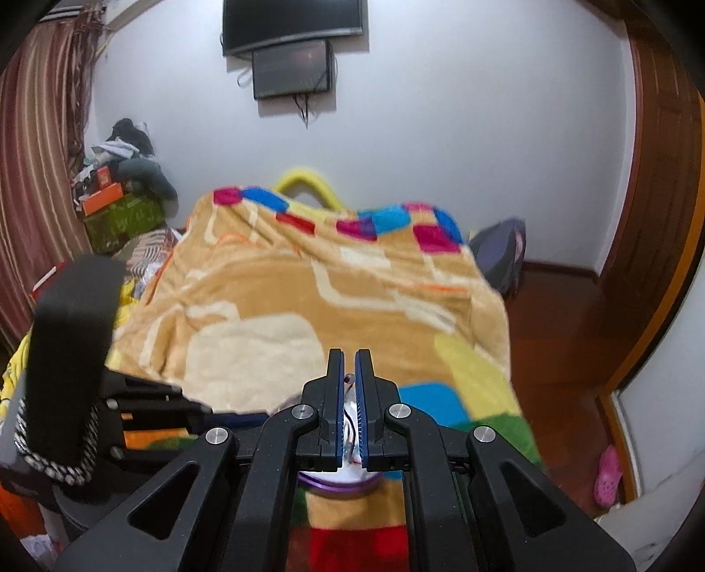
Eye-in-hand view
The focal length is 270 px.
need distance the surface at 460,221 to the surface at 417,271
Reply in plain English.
Close to 1.009 metres.

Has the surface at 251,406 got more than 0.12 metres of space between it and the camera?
Yes.

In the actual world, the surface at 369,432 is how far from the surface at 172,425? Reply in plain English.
It comes to 0.133 metres.

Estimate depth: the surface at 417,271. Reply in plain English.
Looks like 0.564 metres.

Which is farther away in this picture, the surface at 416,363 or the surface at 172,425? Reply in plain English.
I'd go with the surface at 416,363.

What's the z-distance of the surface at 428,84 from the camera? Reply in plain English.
Looks like 0.975 metres.

